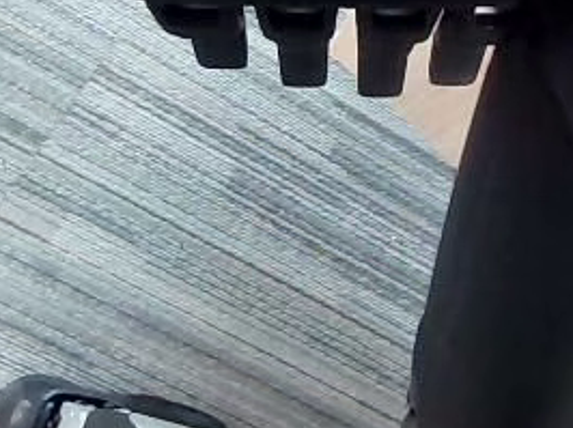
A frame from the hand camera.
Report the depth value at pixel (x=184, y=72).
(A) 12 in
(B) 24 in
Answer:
B
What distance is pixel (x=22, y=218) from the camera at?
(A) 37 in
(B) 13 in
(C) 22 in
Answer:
C
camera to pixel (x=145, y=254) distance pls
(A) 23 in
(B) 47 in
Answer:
A
